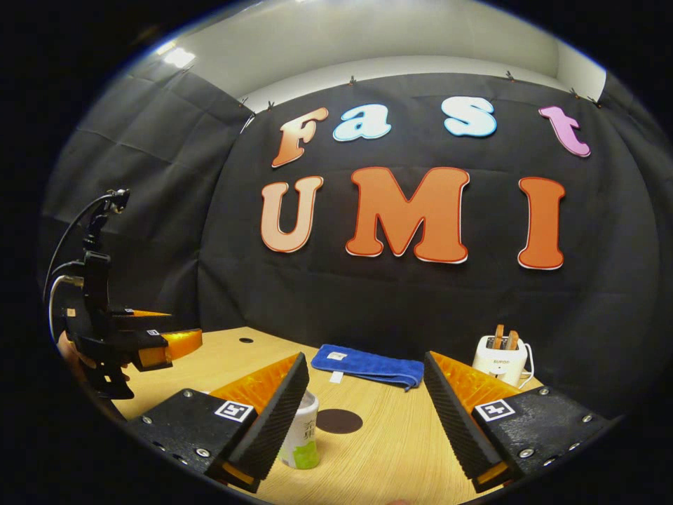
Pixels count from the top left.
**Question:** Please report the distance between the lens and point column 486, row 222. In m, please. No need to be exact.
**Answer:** Point column 486, row 222 sits about 0.51 m away.

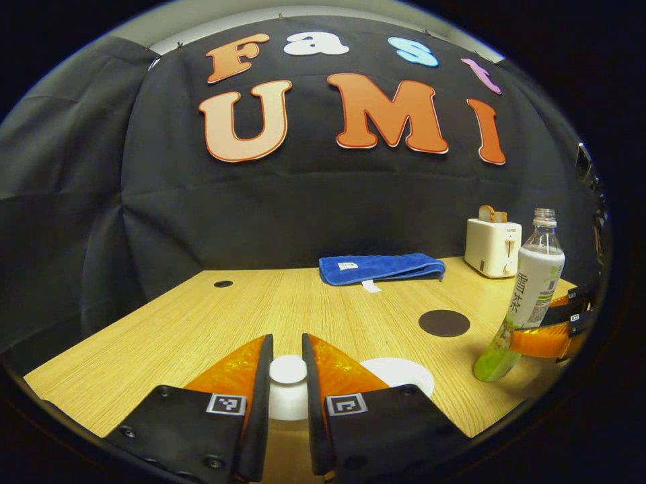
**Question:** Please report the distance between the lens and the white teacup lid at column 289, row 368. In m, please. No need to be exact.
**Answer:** The white teacup lid at column 289, row 368 sits about 0.10 m away.

